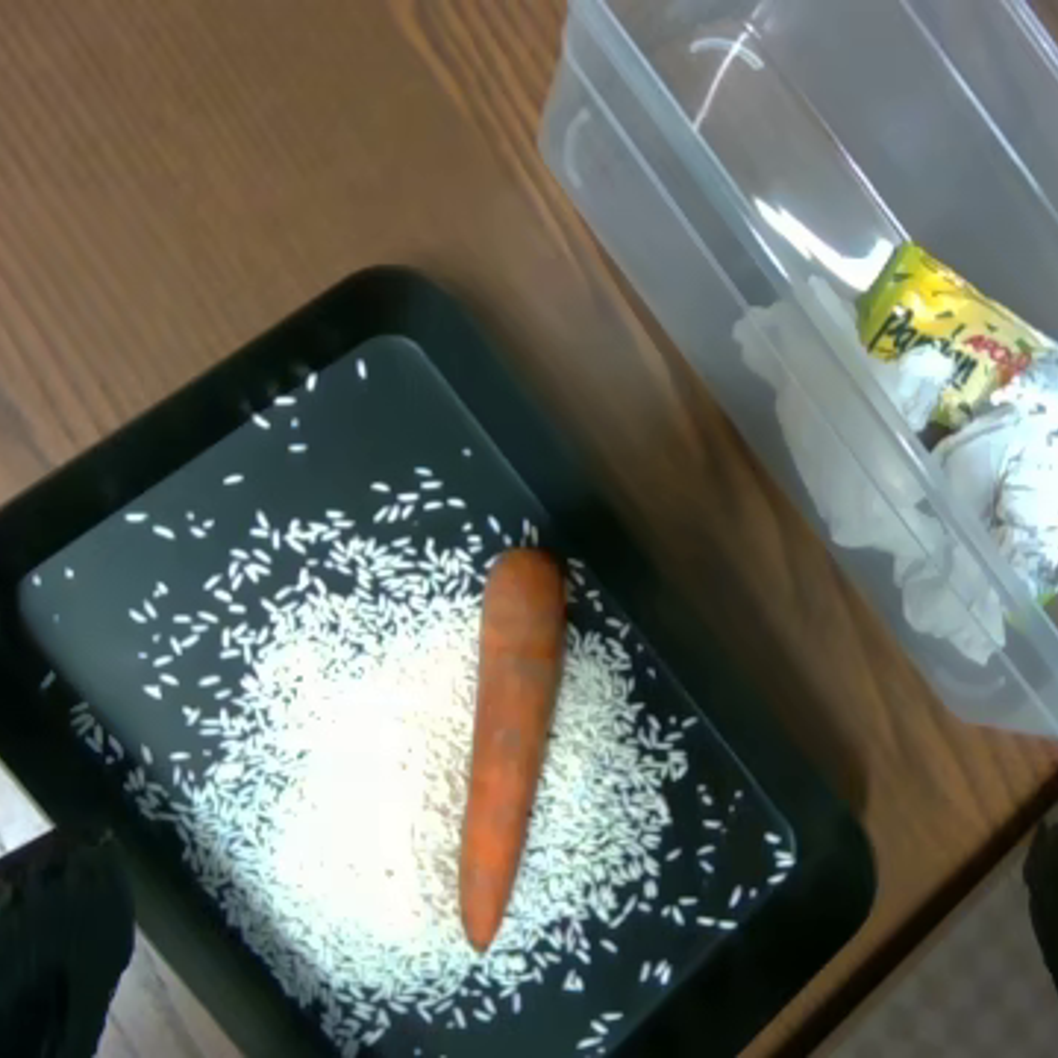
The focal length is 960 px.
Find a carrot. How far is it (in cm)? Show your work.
Pixel: (524, 598)
Opposite edges: (495, 934), (529, 550)
Span in the image = √((529 - 495)² + (934 - 550)²) = 386 px
Actual span ≈ 12.7 cm
Distance = focal length · actual span / span in the image = 960 · 12.7 / 386 = 31.6 cm
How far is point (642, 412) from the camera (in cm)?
36.0
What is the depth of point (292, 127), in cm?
34.1
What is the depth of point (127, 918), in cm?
9.8
